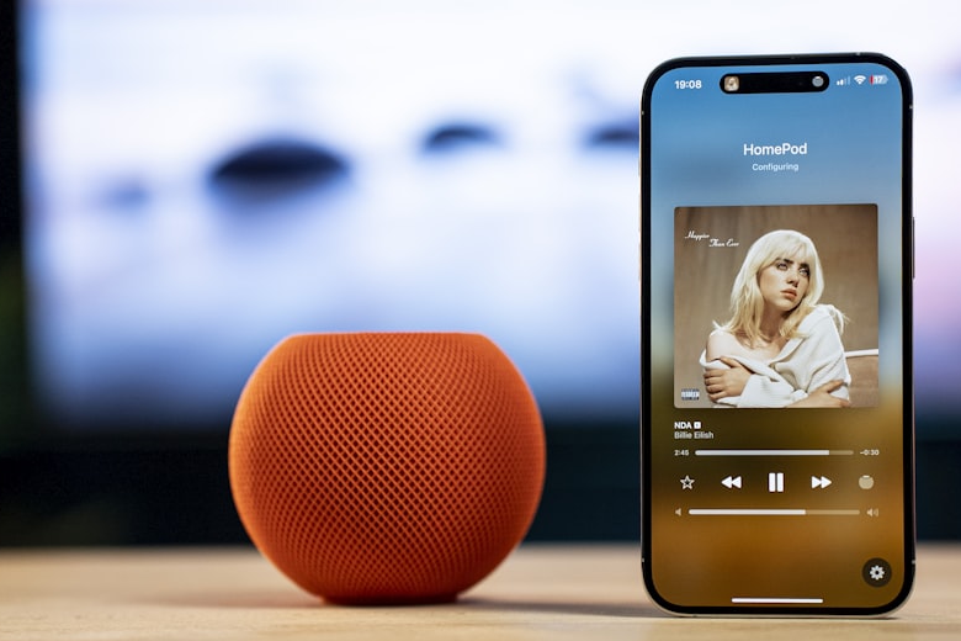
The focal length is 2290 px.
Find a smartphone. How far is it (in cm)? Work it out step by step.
Position in the image: (779, 334)
Opposite edges: (774, 58), (784, 615)
Size in the image = √((784 − 774)² + (615 − 58)²) = 557 px
Actual size ≈ 16.5 cm
Depth = focal length × actual size / size in the image = 2290 × 16.5 / 557 = 67.8 cm
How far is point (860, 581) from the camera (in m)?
0.669
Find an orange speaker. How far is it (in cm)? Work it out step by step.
Position in the image: (387, 464)
Opposite edges: (229, 464), (542, 461)
Size in the image = √((542 − 229)² + (464 − 461)²) = 313 px
Actual size ≈ 9.5 cm
Depth = focal length × actual size / size in the image = 2290 × 9.5 / 313 = 69.5 cm
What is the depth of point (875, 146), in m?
0.685
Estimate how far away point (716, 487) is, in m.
0.677
